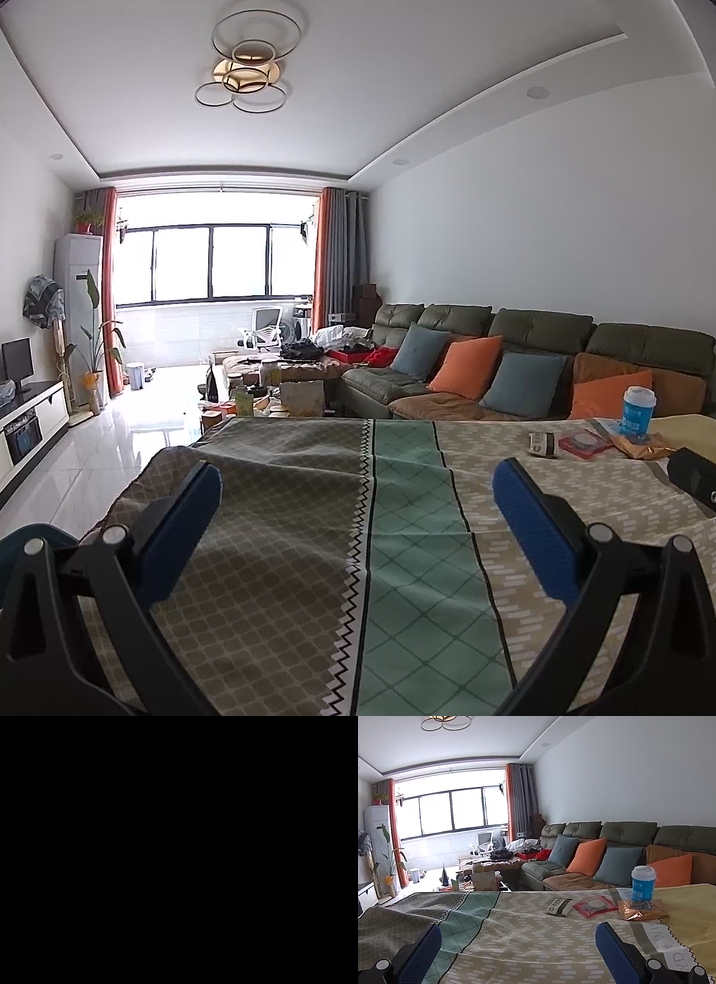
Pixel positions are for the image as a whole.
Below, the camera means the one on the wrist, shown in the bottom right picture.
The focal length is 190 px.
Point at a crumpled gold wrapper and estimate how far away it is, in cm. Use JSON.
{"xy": [641, 909], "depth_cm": 30.2}
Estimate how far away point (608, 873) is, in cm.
145.3
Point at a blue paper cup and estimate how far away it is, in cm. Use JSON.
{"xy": [643, 883], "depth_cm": 33.7}
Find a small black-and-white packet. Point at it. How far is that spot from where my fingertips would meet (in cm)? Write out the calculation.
Where the fingertips would meet: at (519, 923), depth ≈ 12.9 cm
Small black-and-white packet: at (560, 906), depth ≈ 37.2 cm
Ahead = object depth − fingertip depth = 37.2 − 12.9 = 24.3 cm
Right of the fingertips ≈ 8.5 cm
Down from the fingertips ≈ 3.5 cm
Total distance = √(ahead² + right² + down²) = √(24.3² + 8.5² + 3.5²) = 26.0 cm
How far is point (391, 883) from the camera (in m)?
2.757
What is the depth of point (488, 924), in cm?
34.4
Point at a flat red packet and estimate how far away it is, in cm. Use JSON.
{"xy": [594, 905], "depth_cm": 37.0}
